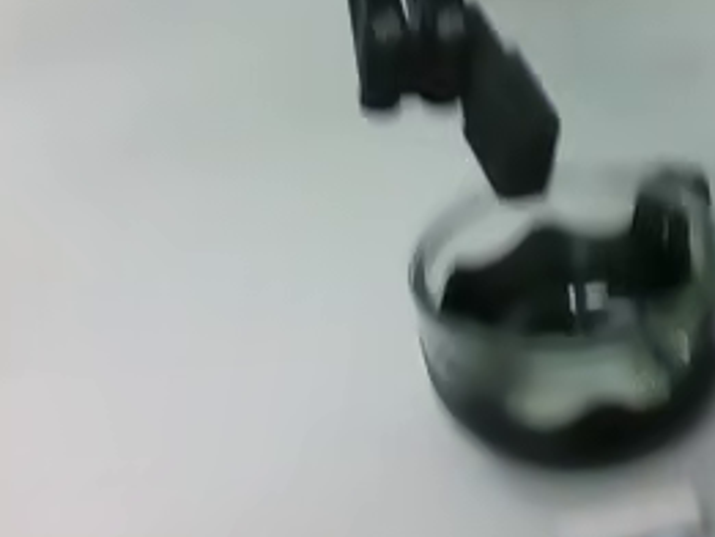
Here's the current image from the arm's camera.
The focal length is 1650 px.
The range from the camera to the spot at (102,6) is 64.7 cm.
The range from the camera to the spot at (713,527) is 37.3 cm.
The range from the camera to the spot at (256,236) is 50.2 cm.
